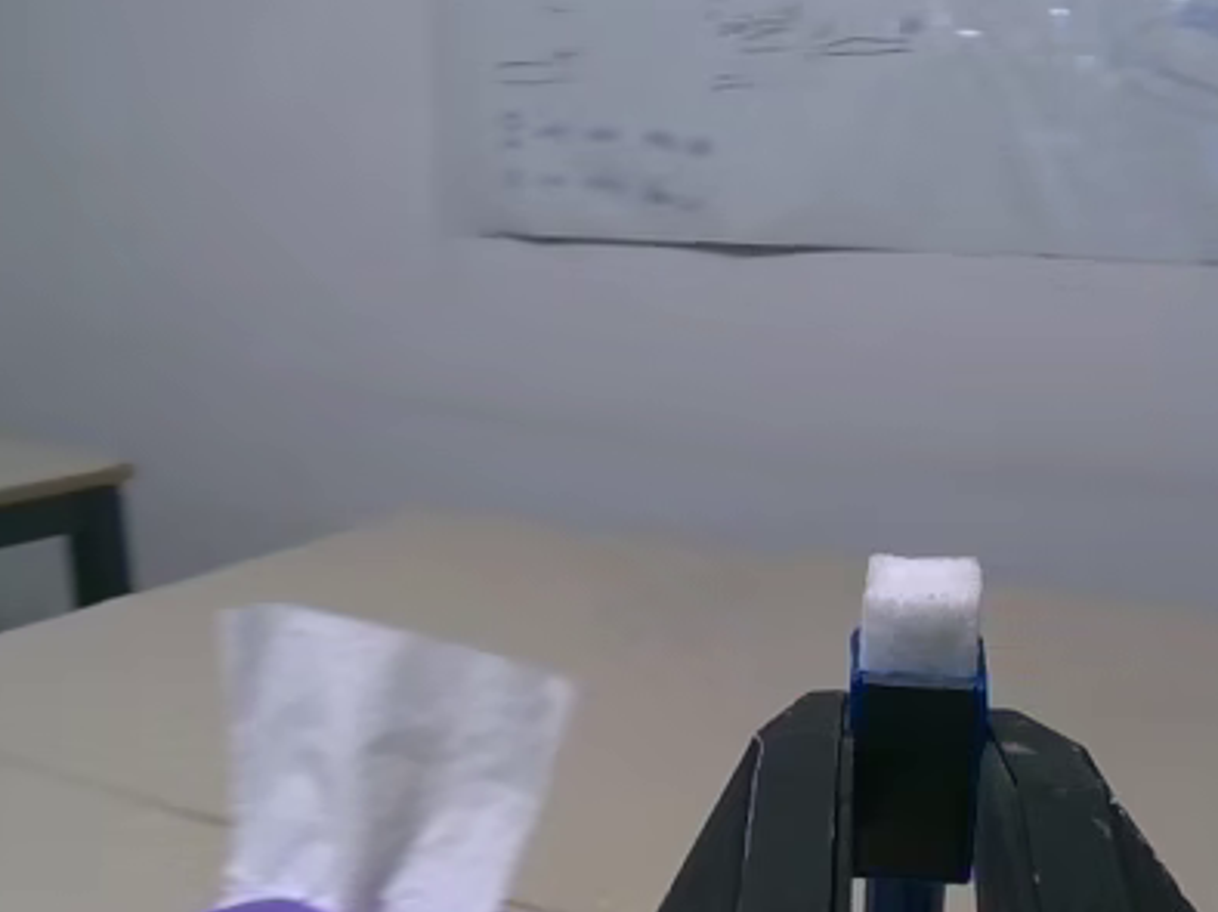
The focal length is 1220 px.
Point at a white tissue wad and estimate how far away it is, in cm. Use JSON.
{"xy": [394, 752], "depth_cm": 36.4}
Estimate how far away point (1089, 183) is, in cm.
114.6
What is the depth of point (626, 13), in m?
1.27
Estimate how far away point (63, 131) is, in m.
1.63
